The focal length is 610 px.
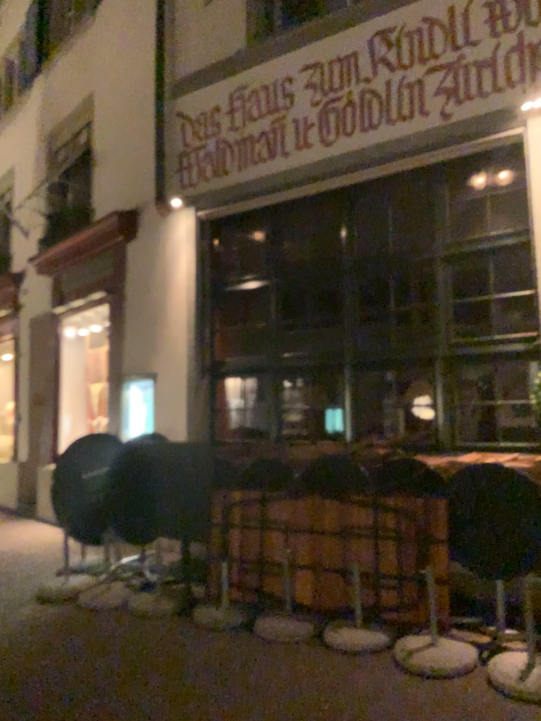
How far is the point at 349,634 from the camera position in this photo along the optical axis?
11.9 feet

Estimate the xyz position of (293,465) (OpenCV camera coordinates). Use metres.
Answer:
(0.18, 0.86, 4.67)

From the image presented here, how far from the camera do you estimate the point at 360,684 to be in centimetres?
317

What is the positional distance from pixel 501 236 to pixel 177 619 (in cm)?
365

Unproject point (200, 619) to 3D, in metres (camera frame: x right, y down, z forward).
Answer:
(-0.47, 1.81, 4.13)

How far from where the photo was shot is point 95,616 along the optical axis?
4.30m

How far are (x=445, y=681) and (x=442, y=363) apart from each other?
2413mm

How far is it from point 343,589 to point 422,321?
2193mm

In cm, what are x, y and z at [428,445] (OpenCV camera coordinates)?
(124, 72, 477)

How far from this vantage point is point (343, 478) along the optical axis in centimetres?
418

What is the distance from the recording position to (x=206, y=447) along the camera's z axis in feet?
16.1

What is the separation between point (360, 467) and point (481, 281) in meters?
1.78

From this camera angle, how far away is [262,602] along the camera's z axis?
4.23m

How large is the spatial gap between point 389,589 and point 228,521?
1.28 meters

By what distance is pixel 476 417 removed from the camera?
4.70 metres

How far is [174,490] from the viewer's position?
4996 millimetres

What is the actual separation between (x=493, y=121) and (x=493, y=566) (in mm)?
3181

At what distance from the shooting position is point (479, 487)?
3746mm
